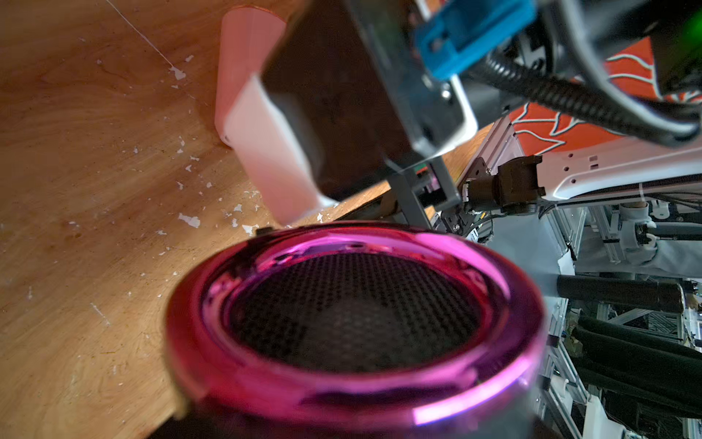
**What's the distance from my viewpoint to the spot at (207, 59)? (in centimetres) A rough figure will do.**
The camera is 27 cm from the spot at (207, 59).

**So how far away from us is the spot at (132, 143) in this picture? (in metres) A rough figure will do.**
Its depth is about 0.22 m.

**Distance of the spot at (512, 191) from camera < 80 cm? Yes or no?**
yes

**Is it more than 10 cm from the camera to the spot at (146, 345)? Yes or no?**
yes

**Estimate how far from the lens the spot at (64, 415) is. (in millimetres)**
The camera is 186 mm from the spot at (64, 415).

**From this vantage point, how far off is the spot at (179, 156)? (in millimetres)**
It's about 243 mm away.

